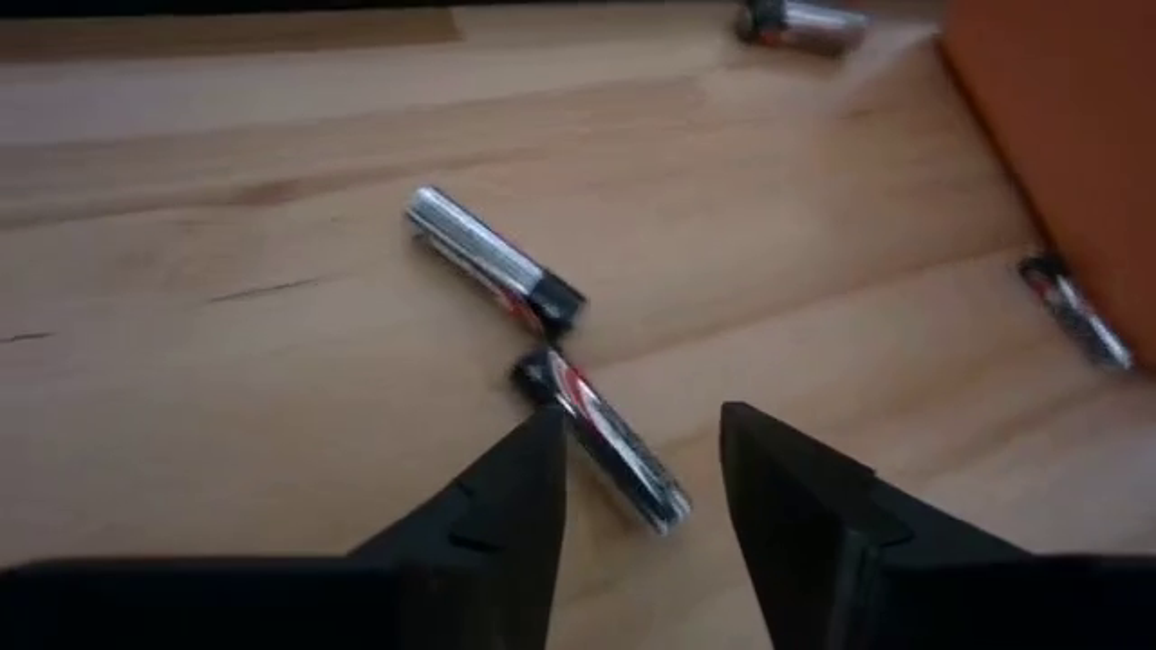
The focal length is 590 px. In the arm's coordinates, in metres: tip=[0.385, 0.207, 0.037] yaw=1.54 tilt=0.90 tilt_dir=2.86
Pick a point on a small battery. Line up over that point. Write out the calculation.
Small battery: at (539, 298)
Going straight down, the gripper lands at: (601, 462)
Offset right in the picture ≈ -0.015 m
Offset up in the picture ≈ 0.038 m
Picture right, in the arm's axes = (cos(yaw), sin(yaw)) = (cos(1.54), sin(1.54)) = (0.031, 1.000)
Picture up, in the arm's axes = (-sin(yaw), cos(yaw)) = (-1.000, 0.031)
Move = offset right * picture right + offset up * picture up = -0.015 * (0.031, 1.000) + 0.038 * (-1.000, 0.031) = (-0.038, -0.014) m
Goal = tip + move = (0.385, 0.207) + (-0.038, -0.014) = (0.347, 0.193) m
Distance to move = sqrt((-0.038)^2 + (-0.014)^2) = 0.040 m
Lined up already (within 0.02 m)? 0.040 >= 0.02, so no
